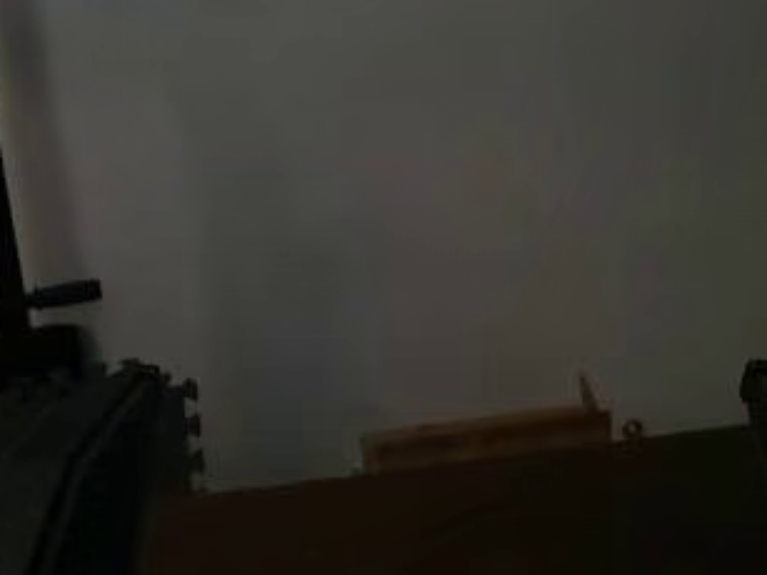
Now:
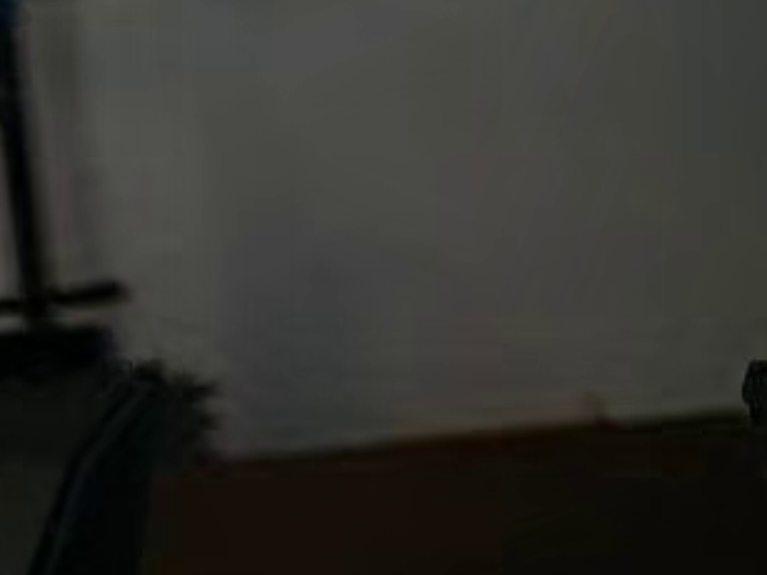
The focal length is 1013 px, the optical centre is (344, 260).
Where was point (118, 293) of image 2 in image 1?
[90, 295]
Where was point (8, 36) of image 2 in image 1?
out of view
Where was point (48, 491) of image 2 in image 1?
on the gripper
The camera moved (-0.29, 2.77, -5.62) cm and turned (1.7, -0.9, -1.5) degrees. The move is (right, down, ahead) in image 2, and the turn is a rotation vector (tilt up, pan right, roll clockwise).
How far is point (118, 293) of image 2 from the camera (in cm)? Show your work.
Same point in image 1: (90, 295)
Lens distortion: small
Without the rotation = (90, 295) rotated by (-1.7, 0.9, 1.5) degrees = (105, 318)
Disparity in y = 318 - 293 = 25 px
Pixels from centre = 318 - 260 = 58 px
Depth = (focal length · move down - pixels from centre · move ahead) / disparity = (1013 · 2.77 - 58 · (-5.62)) / 25 = (2806.01 - (-325.96)) / 25 = 3131.97 / 25 = 125.3 cm
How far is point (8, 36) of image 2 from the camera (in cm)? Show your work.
Same point in image 1: out of view, so can't triangulate
Depth by eye ≈ 120.7 cm
